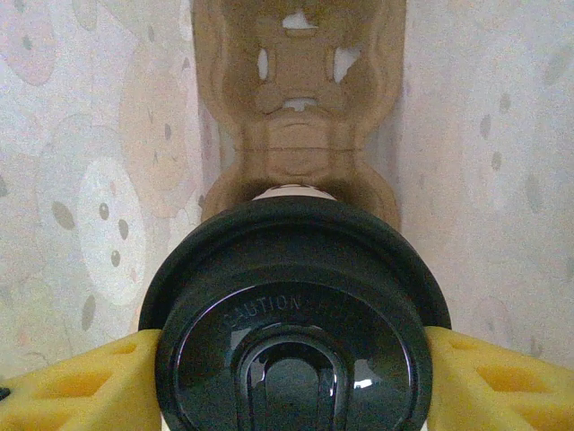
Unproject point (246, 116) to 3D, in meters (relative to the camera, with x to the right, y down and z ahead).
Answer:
(-0.024, -0.056, 0.198)

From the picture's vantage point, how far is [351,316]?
3.15 inches

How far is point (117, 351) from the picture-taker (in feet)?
0.263

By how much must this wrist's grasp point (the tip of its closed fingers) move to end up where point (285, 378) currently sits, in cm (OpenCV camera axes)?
(-0.2, 0.3, -1.1)

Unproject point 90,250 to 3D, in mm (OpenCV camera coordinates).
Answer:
(-59, 10, 103)

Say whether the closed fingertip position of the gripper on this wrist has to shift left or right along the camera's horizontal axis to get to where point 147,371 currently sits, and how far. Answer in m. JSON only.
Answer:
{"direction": "left", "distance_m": 0.034}

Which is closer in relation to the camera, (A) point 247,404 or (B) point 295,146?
(A) point 247,404

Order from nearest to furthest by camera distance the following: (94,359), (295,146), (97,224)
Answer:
1. (94,359)
2. (97,224)
3. (295,146)

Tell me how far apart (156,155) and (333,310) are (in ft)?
0.336

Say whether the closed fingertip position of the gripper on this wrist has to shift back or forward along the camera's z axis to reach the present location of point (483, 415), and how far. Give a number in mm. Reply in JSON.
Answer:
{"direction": "back", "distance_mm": 31}

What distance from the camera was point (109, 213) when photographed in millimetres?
113

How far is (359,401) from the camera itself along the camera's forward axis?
0.085 m

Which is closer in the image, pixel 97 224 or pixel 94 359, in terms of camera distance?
pixel 94 359

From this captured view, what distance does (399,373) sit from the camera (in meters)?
0.082

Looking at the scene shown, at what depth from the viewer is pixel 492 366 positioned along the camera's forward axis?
0.070 metres

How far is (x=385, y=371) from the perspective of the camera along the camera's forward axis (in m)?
0.082

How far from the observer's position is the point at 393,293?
0.263ft

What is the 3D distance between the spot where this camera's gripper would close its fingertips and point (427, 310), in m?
0.038

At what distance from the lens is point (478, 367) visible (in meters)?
0.069

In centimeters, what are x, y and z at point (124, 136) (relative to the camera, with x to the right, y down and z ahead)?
(-5.7, -2.8, 12.0)

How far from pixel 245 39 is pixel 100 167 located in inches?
4.80

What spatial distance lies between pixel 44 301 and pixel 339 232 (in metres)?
0.074

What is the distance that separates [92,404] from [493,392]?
0.232 ft

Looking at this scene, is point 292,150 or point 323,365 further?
point 292,150

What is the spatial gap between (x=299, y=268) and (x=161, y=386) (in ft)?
0.148

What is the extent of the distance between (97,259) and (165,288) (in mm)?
30

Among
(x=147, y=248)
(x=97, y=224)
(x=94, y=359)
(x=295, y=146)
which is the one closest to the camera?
(x=94, y=359)
